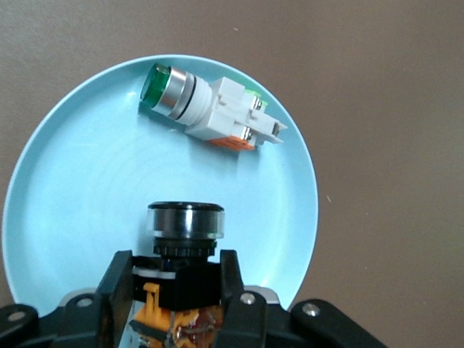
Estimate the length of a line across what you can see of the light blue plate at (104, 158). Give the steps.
True size ≈ 17.8 cm
Edges: (8, 189), (314, 177)
Apparent size = √((314 - 8)² + (189 - 177)²) = 306 px
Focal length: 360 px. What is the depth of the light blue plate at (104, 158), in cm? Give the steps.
Distance from the camera = focal length × true size / apparent size = 360 × 17.8 / 306 = 20.9 cm
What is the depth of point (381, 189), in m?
0.284
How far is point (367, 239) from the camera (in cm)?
27.7
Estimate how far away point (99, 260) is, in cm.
19.9
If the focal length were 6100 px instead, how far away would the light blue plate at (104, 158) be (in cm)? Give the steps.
Distance from the camera = focal length × true size / apparent size = 6100 × 17.8 / 306 = 354.8 cm
